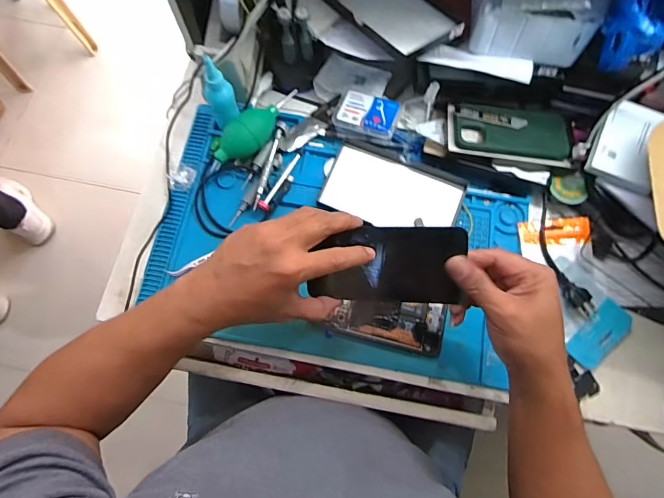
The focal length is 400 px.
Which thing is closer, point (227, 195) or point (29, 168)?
point (227, 195)

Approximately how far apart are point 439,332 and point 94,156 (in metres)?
1.89

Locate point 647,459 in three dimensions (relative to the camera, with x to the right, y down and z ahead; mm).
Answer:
(895, 596, 1130)

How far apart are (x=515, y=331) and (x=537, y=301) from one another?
3.7 centimetres

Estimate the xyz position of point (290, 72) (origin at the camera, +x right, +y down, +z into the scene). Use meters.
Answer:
(-0.057, -0.246, 0.557)

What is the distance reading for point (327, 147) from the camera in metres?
0.56

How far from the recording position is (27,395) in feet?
1.22

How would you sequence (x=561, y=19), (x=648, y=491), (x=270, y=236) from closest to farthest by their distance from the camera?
(x=270, y=236), (x=561, y=19), (x=648, y=491)

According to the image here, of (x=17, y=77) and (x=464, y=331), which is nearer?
(x=464, y=331)

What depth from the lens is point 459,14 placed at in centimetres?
51.9

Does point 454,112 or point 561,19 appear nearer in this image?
point 561,19

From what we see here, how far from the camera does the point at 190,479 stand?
12.00 inches

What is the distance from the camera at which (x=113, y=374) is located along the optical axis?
0.37 m

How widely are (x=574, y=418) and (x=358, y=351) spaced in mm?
227

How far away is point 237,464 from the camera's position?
1.056 feet

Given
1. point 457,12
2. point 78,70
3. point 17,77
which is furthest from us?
point 78,70

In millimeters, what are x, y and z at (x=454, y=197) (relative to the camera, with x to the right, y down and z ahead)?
(162, -68, 525)

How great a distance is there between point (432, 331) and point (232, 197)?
1.017ft

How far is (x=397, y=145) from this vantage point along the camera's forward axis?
546 mm

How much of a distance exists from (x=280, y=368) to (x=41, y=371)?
258mm

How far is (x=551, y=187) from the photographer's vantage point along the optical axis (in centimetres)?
52.2

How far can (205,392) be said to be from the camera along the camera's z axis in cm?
66.6

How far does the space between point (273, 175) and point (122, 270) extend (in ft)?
0.75
